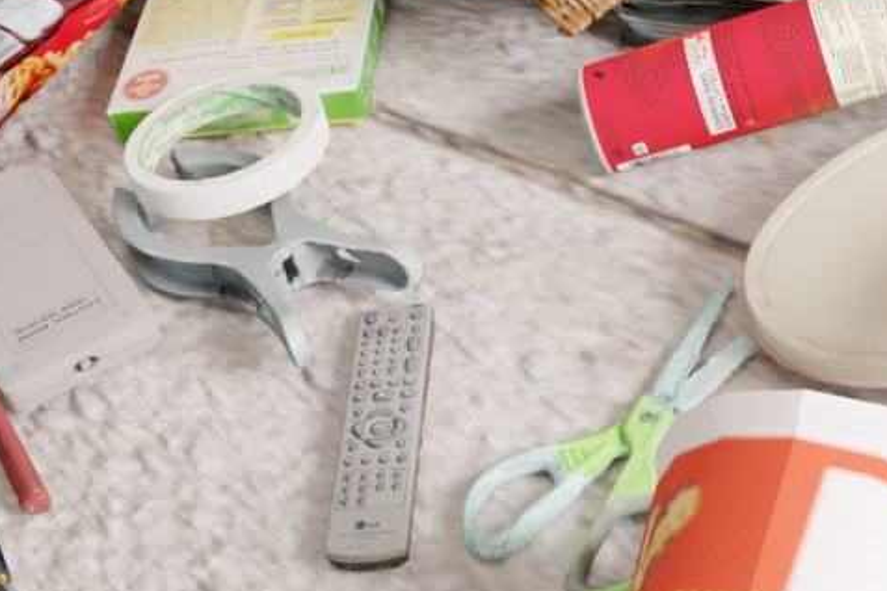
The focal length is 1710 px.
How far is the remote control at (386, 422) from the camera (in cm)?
67.2
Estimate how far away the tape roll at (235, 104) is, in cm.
78.4
